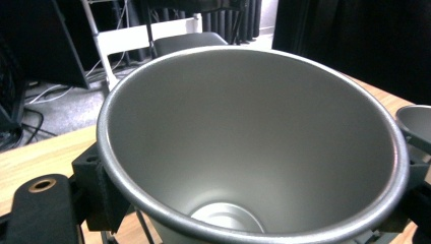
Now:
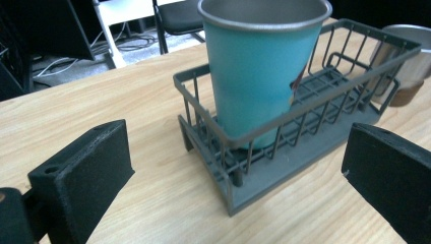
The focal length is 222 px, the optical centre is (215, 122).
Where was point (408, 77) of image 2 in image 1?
out of view
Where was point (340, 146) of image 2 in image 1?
out of view
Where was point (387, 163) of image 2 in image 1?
on the gripper
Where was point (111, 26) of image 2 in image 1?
[109, 56]
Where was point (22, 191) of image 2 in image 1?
out of view
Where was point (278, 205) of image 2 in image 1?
out of view
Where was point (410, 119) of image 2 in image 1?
out of view
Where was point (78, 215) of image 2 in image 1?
on the gripper
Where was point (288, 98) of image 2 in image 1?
out of view
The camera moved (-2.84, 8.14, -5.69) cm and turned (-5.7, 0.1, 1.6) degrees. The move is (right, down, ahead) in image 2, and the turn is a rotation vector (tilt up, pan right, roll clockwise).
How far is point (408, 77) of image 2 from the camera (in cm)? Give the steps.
Match in image 1: out of view, so can't triangulate
Depth by eye ≈ 27.1 cm
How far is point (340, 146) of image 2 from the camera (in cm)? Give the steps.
Match in image 1: out of view, so can't triangulate
Depth by eye ≈ 25.6 cm
